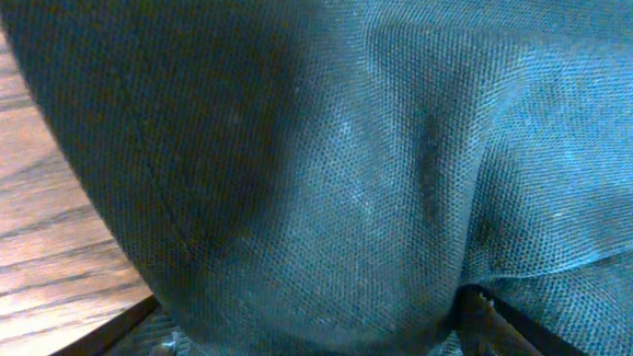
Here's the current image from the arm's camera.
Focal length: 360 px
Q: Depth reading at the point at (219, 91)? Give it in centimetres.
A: Along the camera's viewing axis, the point at (219, 91) is 7.3 cm out.
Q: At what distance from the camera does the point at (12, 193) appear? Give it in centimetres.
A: The depth of the point at (12, 193) is 8.3 cm.
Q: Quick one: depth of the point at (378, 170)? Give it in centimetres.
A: Looking through the camera, the point at (378, 170) is about 7.9 cm away.
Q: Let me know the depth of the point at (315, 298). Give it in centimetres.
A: Relative to the camera, the point at (315, 298) sits at a depth of 7.9 cm.
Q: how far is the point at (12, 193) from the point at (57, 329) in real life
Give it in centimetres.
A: The point at (57, 329) and the point at (12, 193) are 3.9 cm apart.
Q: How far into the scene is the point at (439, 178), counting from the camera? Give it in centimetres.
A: From where the picture was taken, the point at (439, 178) is about 8.0 cm away.
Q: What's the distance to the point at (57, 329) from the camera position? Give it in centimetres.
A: The depth of the point at (57, 329) is 9.6 cm.
